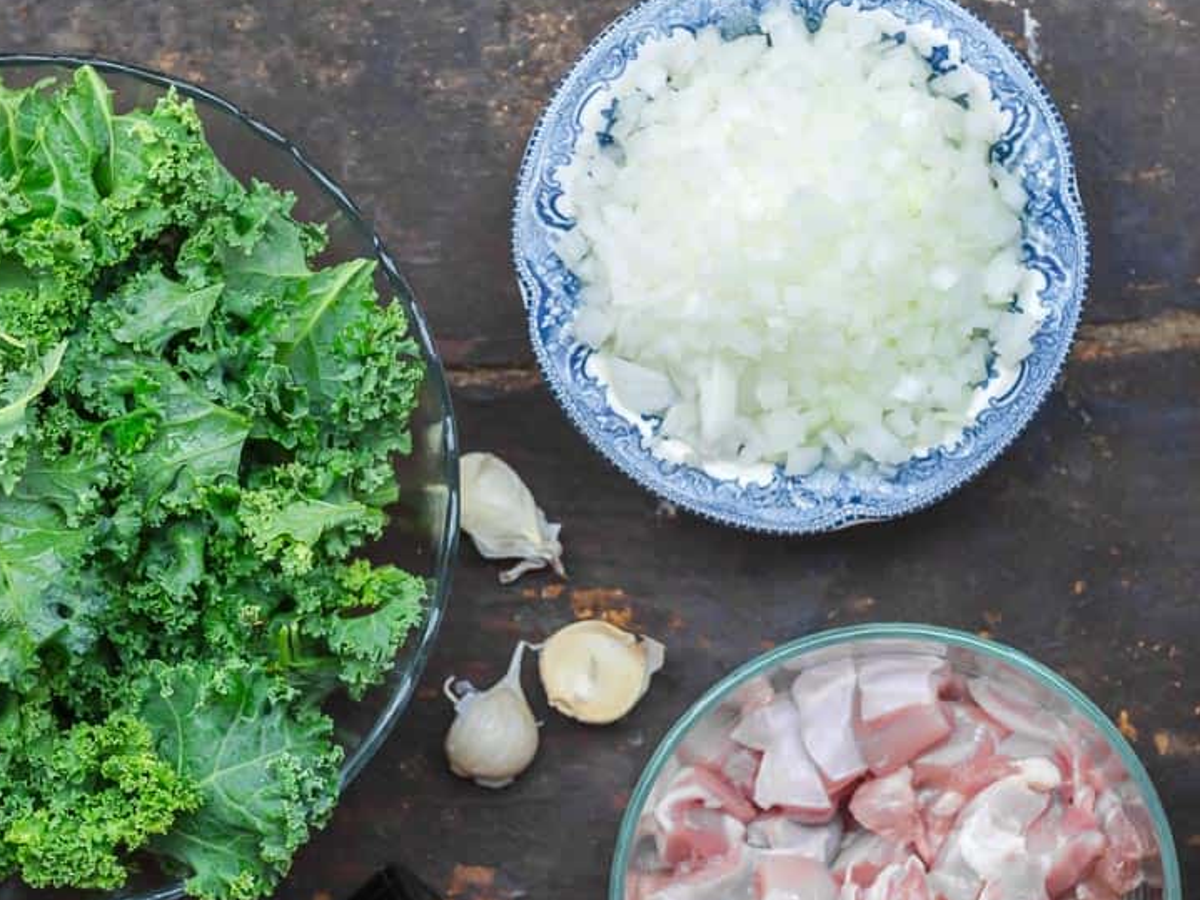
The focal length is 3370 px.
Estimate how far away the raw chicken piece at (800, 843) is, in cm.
93.1
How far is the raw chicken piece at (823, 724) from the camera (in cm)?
93.1
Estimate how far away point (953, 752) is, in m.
0.93
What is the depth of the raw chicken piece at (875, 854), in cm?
92.2
